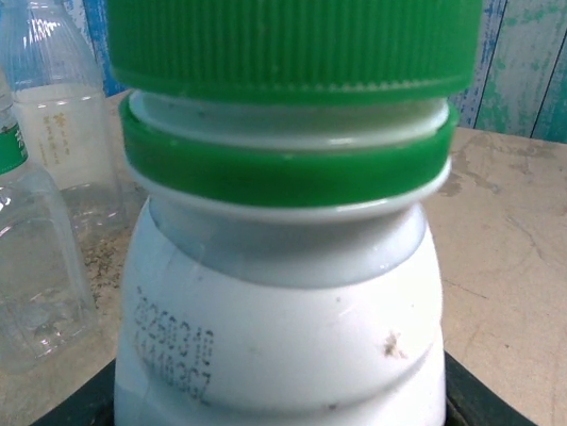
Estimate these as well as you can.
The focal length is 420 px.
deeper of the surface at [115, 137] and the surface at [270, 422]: surface at [115, 137]
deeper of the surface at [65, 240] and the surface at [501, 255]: surface at [501, 255]
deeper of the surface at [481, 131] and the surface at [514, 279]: surface at [481, 131]
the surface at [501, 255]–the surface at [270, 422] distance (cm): 34.4
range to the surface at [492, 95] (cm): 61.7
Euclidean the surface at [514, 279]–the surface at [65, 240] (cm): 30.8
